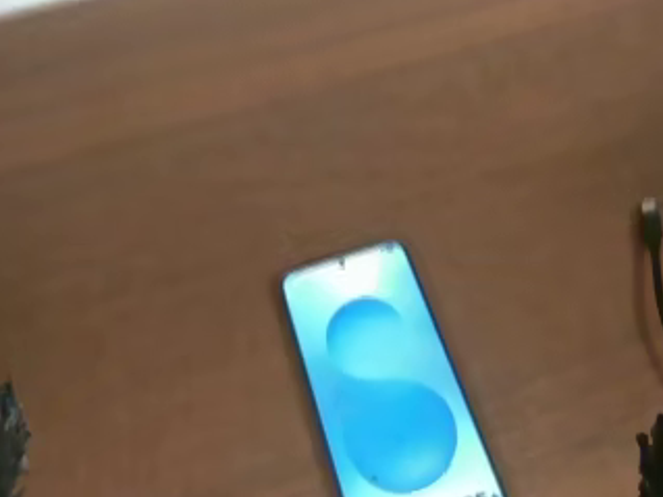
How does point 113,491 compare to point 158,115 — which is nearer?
point 113,491

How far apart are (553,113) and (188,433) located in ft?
0.975

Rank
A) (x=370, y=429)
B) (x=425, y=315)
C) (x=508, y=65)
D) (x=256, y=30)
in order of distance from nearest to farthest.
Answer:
1. (x=370, y=429)
2. (x=425, y=315)
3. (x=508, y=65)
4. (x=256, y=30)

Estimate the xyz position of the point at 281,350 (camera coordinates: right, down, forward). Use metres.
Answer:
(-0.027, 0.055, 0.373)

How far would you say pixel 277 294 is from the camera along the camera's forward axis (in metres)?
0.389

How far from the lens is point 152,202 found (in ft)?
1.391

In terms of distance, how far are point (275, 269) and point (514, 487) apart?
0.172 meters

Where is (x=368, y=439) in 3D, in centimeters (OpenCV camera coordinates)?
(1.9, 9.5, 34.1)

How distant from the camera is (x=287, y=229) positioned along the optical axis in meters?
0.408

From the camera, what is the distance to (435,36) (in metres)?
0.474

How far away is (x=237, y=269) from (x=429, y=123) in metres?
0.156

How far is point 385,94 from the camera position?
17.80 inches

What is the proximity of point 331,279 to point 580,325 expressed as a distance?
13.9 centimetres

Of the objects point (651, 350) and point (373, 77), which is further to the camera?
point (373, 77)

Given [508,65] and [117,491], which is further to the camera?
[508,65]

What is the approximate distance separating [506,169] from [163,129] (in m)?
0.226

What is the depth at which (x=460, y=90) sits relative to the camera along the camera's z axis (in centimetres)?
45.0

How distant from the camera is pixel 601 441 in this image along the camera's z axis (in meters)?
0.339

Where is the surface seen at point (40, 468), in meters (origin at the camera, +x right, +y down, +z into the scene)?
(-0.148, 0.112, 0.353)

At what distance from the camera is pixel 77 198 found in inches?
16.91

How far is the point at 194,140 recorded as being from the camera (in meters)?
0.445

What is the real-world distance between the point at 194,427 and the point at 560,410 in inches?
7.42

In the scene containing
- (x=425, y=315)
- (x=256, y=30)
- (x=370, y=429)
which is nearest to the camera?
(x=370, y=429)
